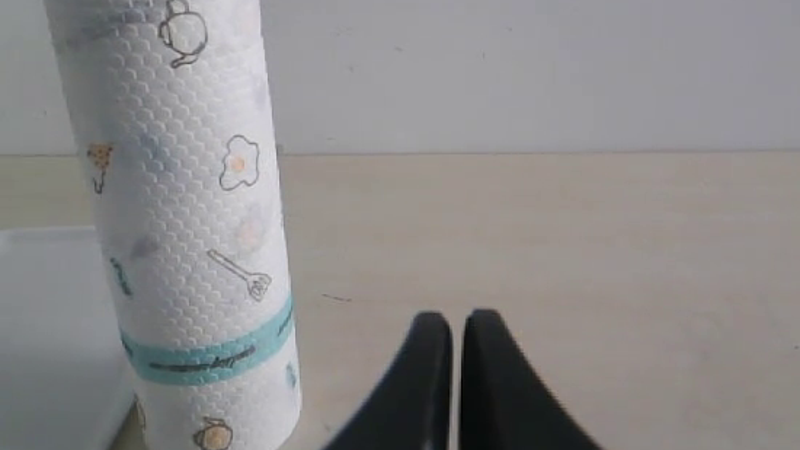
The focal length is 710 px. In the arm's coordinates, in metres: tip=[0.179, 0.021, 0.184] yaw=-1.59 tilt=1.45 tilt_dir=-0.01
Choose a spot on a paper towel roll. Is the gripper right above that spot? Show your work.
Paper towel roll: pixel (156, 26)
Where the gripper would land: below the image
Offset right in the image ≈ -0.114 m
Offset up in the image ≈ 0.176 m
Image right, in the arm's axes = (cos(yaw), sin(yaw)) = (cos(-1.59), sin(-1.59)) = (-0.019, -1.000)
Image up, in the arm's axes = (-sin(yaw), cos(yaw)) = (1.000, -0.019)
Move = offset right · image right + offset up · image up = -0.114 · (-0.019, -1.000) + 0.176 · (1.000, -0.019) = (0.178, 0.111) m
Goal = tip + move = (0.179, 0.021) + (0.178, 0.111) = (0.357, 0.132) m
Distance to move = √(0.178² + 0.111²) = 0.210 m
Lined up (within 0.02 m)? 0.210 ≥ 0.02, so no
